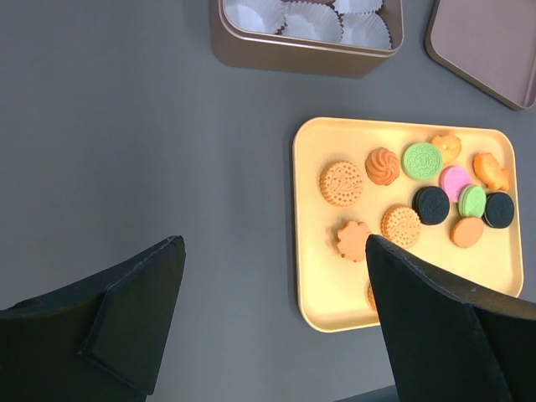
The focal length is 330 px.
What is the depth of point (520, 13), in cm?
45.8
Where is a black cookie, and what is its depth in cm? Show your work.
Pixel: (497, 217)
Edge pixels: (498, 193), (498, 228)
Size in the image = 228 - 193 = 35 px
Actual size: about 4.4 cm
Depth = focal length * actual size / size in the image = 330 * 4.4 / 35 = 41.5 cm
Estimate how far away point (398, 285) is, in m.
0.11
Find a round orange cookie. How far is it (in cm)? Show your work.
Pixel: (341, 179)
Edge pixels: (341, 162), (341, 206)
Size in the image = 206 - 162 = 44 px
Actual size: about 4.7 cm
Depth = focal length * actual size / size in the image = 330 * 4.7 / 44 = 35.2 cm
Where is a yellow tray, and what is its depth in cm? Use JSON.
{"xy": [332, 282], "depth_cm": 34.4}
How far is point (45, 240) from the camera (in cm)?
27.0
